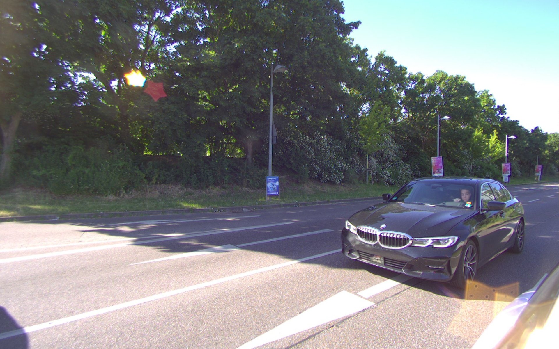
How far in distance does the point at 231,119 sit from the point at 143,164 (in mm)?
5209

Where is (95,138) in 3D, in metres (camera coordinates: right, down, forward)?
(-8.66, -1.49, 13.84)

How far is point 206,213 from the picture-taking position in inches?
416

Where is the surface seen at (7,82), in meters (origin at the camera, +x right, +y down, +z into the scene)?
(-8.54, -2.73, 9.21)

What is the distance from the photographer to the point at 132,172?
42.2 feet

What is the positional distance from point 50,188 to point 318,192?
1295cm

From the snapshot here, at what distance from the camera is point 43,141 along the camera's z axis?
1301 cm

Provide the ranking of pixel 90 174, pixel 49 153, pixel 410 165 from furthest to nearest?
pixel 410 165 → pixel 49 153 → pixel 90 174

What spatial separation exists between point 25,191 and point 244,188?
903 centimetres

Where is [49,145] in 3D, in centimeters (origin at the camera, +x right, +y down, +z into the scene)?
(-1021, -112, 1302)

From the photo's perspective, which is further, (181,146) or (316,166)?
(316,166)

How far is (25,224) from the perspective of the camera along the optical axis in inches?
315

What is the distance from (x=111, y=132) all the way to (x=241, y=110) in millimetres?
6812

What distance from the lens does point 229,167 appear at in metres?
16.8

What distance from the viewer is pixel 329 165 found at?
20077mm

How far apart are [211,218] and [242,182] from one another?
21.6 feet

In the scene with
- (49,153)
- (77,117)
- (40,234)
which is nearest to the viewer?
(40,234)

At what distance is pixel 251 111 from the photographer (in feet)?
51.3

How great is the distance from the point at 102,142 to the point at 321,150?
45.1 ft

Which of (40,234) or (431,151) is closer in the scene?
(40,234)

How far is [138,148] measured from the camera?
682 inches

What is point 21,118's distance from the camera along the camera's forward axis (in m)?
12.8

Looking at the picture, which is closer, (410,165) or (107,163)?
(107,163)
